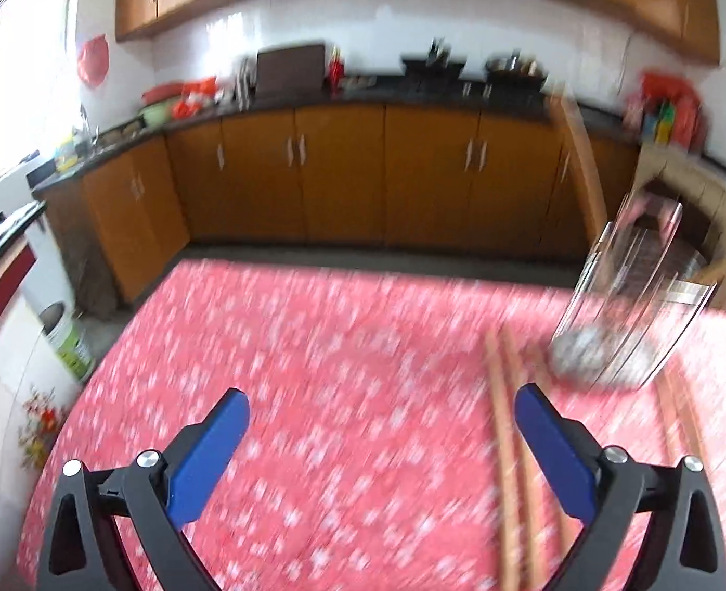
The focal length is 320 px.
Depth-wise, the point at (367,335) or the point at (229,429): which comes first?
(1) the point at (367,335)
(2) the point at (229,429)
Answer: (2) the point at (229,429)
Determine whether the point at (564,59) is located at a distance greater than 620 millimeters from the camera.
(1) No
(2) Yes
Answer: (2) Yes
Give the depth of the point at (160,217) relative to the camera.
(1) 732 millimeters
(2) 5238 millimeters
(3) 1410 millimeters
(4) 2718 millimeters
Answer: (3) 1410 millimeters
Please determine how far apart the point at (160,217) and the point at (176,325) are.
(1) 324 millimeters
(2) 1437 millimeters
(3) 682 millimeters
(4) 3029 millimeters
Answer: (2) 1437 millimeters
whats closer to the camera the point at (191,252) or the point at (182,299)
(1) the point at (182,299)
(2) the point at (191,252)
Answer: (1) the point at (182,299)
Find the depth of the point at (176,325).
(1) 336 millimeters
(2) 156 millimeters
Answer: (1) 336 millimeters
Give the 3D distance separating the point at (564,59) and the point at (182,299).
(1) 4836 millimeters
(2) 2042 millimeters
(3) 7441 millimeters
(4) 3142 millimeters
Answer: (2) 2042 millimeters
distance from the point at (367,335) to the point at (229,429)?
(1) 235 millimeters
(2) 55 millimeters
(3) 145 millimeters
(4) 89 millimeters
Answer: (1) 235 millimeters
